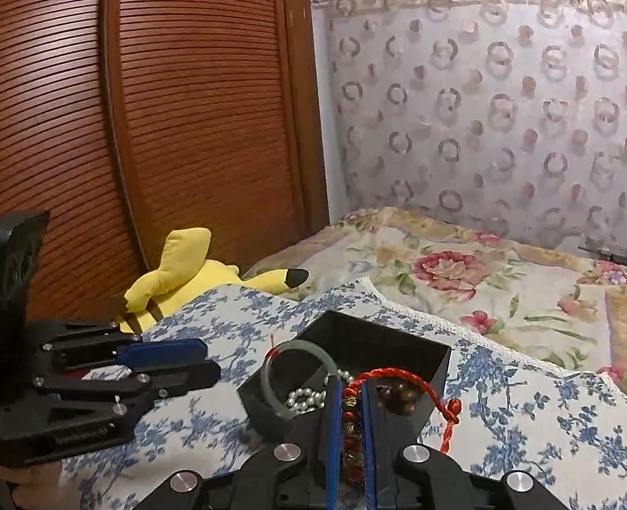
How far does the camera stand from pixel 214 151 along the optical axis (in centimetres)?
102.5

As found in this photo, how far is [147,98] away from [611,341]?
142.0cm

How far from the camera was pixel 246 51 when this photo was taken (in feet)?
3.361

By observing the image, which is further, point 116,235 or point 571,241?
point 571,241

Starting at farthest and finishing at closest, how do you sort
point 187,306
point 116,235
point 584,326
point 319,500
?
1. point 116,235
2. point 584,326
3. point 187,306
4. point 319,500

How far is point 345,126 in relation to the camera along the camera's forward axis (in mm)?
2185

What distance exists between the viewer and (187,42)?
0.834 m

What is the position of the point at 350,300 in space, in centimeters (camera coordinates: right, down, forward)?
(9.1, 11.2, 81.0)

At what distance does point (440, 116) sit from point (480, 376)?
6.139 ft

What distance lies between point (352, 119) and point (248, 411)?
2178 mm

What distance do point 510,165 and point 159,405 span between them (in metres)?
1.969

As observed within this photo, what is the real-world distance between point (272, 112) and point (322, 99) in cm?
109.9

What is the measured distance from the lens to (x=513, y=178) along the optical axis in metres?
1.642

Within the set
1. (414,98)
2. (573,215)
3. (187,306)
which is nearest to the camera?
(187,306)

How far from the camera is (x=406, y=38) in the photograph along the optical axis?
1685mm

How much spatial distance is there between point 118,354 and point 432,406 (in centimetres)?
24.2

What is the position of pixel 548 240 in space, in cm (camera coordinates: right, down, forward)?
(138.1, -13.7, 162.9)

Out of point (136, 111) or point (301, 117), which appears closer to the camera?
point (136, 111)

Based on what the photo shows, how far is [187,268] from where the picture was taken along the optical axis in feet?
2.290

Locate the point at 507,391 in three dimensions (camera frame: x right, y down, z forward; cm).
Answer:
(18.2, 12.4, 25.4)

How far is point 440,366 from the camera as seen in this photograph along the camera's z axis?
23.1 centimetres

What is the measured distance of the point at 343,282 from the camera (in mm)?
995
